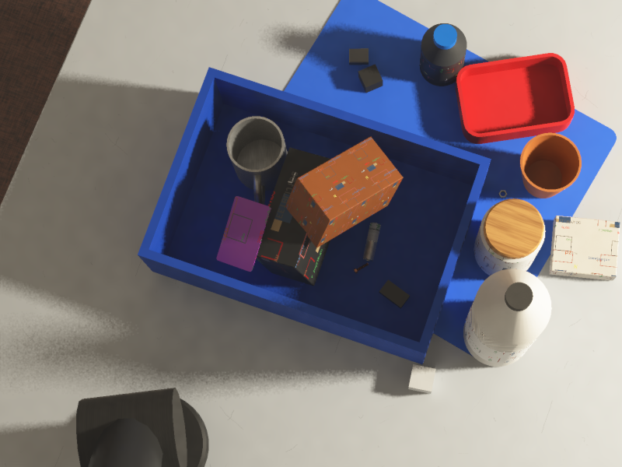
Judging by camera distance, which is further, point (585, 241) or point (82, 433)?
point (585, 241)

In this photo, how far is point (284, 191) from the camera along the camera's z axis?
181.0 cm

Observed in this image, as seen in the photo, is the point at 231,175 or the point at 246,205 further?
the point at 231,175

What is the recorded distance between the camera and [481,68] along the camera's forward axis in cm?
190.8

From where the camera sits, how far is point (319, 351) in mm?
1874

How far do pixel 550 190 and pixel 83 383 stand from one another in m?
0.66

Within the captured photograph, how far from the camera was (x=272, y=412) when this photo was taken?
1860 mm

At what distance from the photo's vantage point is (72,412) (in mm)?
1873

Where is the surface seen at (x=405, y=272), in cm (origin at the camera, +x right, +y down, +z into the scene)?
(12.5, 5.2, 188.4)

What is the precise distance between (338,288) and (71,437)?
0.40 m

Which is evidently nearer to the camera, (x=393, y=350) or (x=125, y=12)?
(x=393, y=350)

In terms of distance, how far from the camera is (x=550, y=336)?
186.3 centimetres

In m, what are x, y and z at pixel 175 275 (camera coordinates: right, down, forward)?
(-0.177, 0.055, 1.862)

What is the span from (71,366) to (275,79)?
0.47 meters

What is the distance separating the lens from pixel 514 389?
185.1 cm

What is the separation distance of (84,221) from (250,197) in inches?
8.97

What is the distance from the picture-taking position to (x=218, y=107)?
191.7 cm
